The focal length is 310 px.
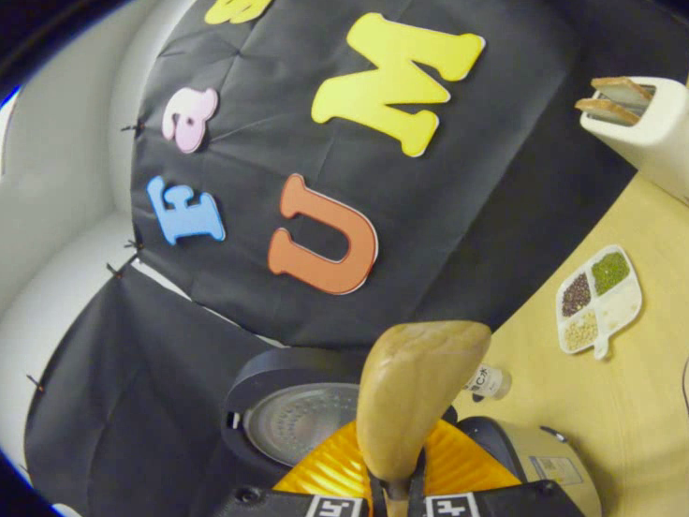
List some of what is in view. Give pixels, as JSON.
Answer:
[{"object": "toaster", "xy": [676, 147]}, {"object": "open lid", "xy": [297, 418]}]

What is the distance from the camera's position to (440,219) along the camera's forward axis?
0.598m

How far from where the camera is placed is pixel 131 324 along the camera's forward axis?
0.918 meters

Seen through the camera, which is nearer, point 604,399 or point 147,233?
point 604,399

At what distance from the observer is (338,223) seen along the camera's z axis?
696 millimetres

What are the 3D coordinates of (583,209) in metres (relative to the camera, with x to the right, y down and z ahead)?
(0.467, -0.131, 0.459)

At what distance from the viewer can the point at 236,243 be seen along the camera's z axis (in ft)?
2.844

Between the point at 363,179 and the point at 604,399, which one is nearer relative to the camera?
the point at 604,399

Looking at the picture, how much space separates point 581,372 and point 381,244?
0.500 metres

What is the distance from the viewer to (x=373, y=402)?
73 mm

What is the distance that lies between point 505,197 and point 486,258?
0.157 metres

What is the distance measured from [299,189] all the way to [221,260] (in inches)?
16.19

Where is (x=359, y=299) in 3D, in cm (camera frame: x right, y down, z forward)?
(3.9, 11.8, 76.5)

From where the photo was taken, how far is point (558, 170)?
45.1 cm

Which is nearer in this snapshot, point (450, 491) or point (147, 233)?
point (450, 491)

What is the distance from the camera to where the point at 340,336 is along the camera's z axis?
849 millimetres

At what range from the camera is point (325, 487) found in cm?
6.8

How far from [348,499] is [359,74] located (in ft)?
2.288
